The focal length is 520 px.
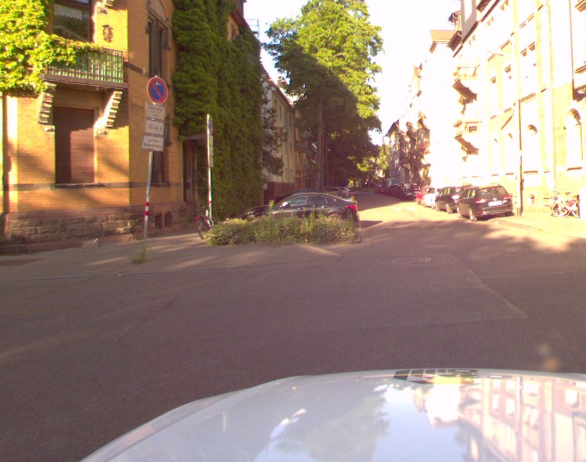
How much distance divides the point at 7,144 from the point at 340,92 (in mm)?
23219

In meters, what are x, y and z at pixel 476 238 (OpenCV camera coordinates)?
(4.82, 0.26, 13.00)

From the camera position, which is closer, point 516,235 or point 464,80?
point 516,235

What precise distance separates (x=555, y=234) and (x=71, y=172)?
43.6ft

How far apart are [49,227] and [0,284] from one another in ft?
15.3

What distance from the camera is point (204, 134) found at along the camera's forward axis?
837 inches

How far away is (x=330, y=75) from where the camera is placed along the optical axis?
3422 centimetres

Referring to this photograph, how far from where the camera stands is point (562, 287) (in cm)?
635

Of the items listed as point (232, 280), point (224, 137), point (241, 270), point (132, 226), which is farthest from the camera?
point (224, 137)

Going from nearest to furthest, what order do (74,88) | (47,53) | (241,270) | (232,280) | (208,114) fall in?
(232,280), (241,270), (47,53), (74,88), (208,114)

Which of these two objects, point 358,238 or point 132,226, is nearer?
point 358,238

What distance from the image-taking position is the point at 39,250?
606 inches

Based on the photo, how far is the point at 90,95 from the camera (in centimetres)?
1595

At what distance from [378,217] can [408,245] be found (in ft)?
42.4

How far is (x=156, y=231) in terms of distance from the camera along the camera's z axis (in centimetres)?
1844

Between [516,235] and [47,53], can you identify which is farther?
[47,53]

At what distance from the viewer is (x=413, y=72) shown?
62.5m

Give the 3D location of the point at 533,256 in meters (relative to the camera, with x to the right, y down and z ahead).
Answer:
(4.40, 0.51, 8.85)

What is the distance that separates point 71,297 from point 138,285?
1038 mm

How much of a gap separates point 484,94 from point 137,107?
68.7 ft

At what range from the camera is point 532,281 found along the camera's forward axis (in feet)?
22.3

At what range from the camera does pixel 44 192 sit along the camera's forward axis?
15501 mm

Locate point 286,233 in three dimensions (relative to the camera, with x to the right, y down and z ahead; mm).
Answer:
(-25, 62, 15671)
